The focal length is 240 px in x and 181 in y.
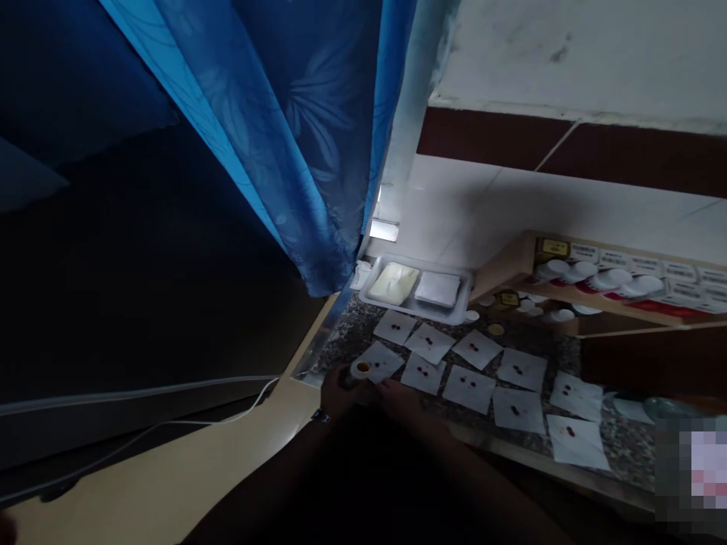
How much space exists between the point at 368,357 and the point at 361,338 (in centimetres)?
6.4

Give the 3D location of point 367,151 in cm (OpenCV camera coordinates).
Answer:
(0.5, -20.3, 30.2)

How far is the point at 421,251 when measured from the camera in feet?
2.120

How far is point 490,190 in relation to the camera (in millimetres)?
383

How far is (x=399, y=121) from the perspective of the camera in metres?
0.377

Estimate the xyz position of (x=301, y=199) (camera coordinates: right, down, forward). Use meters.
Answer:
(-0.119, -0.182, 0.450)

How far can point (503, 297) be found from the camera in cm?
60.2

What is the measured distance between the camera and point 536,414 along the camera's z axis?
53.5 centimetres

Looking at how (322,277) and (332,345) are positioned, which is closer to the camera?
(332,345)

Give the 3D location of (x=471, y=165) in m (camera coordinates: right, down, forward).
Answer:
(0.154, -0.203, 0.346)

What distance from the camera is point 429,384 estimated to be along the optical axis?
0.561 meters

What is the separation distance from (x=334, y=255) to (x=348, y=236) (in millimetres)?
226

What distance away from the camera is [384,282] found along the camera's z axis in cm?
62.6

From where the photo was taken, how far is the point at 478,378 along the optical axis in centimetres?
57.0

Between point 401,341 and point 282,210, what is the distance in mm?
491

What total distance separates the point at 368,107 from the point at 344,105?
0.130 ft

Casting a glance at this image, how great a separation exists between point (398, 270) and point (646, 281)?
1.425 ft

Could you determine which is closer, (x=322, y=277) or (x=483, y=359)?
(x=483, y=359)

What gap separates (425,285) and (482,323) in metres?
0.198

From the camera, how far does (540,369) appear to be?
0.580 meters
